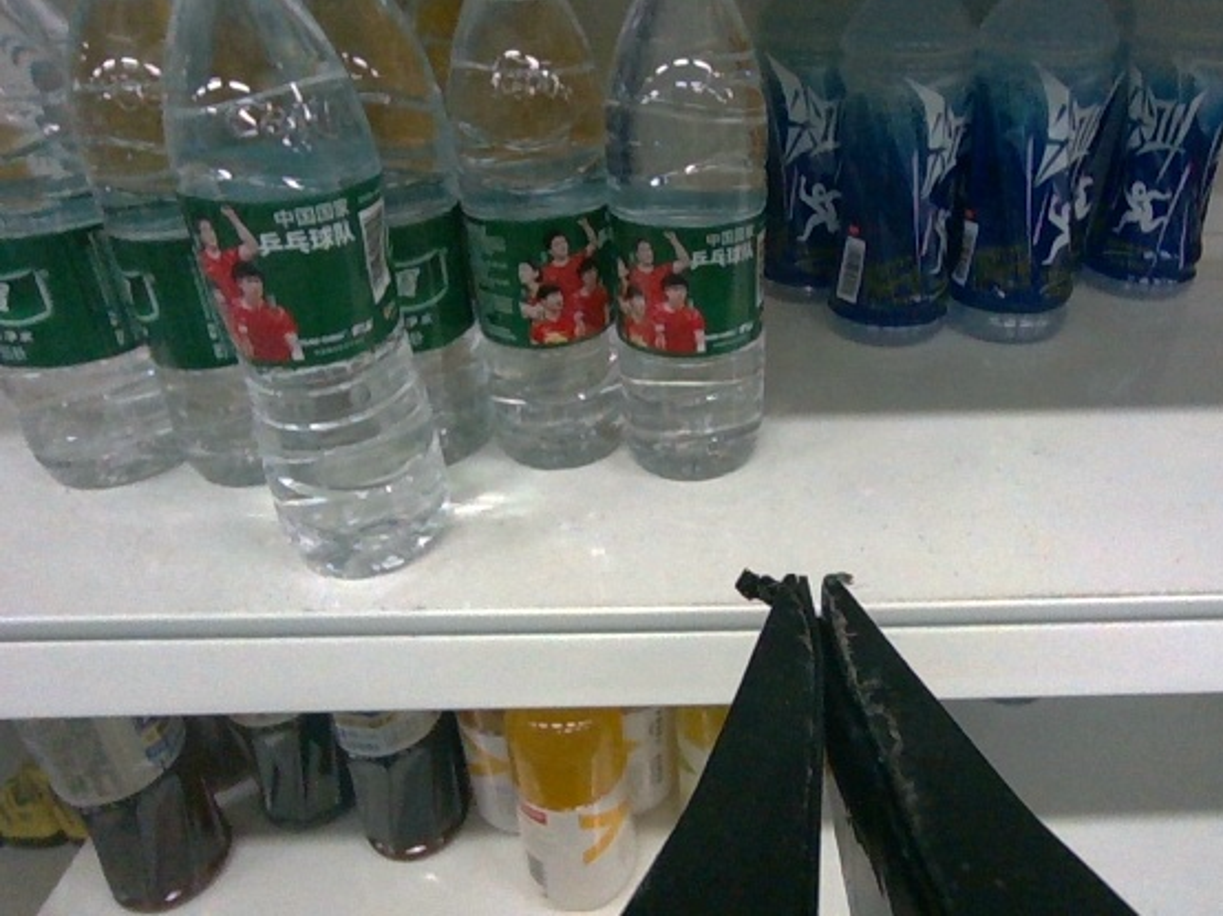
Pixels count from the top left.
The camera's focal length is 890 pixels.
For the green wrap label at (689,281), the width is two inches.
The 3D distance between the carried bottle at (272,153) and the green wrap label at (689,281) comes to six inches.
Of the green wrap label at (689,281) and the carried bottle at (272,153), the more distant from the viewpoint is the green wrap label.
